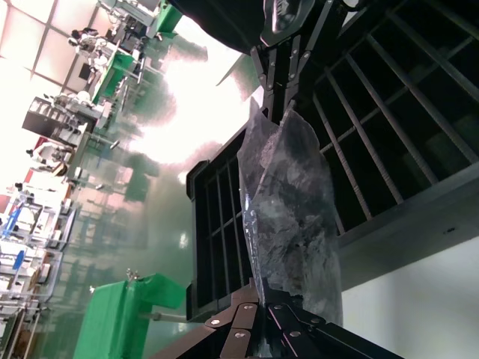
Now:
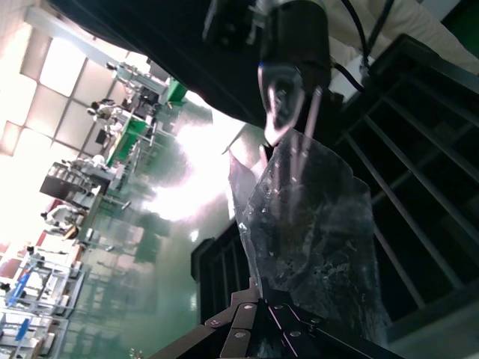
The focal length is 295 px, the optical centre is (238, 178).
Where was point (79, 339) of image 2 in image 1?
[74, 270]
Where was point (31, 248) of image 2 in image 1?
[20, 185]
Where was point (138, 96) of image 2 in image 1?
[123, 26]
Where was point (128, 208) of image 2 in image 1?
[116, 147]
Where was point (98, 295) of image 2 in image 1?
[90, 231]
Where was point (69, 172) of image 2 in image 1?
[53, 108]
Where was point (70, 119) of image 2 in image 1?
[50, 49]
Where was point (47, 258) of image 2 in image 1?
[36, 195]
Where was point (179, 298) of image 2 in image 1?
[170, 235]
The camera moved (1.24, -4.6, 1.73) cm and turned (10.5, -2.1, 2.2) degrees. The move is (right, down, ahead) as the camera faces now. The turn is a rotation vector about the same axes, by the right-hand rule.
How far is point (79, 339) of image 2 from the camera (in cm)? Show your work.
Same point in image 1: (74, 270)
Lens distortion: small
With the camera's turn undone = (74, 270) rotated by (-10.5, 2.1, -2.2) degrees = (80, 338)
Parallax in x = 80 − 79 = 1 px, too small to triangulate
Estimated depth ≈ 492.9 cm
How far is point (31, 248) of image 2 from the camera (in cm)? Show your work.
Same point in image 1: (20, 185)
Lens distortion: small
With the camera's turn undone = (20, 185) rotated by (-10.5, 2.1, -2.2) degrees = (33, 247)
Parallax in x = 33 − 31 = 2 px, too small to triangulate
Estimated depth ≈ 664.8 cm
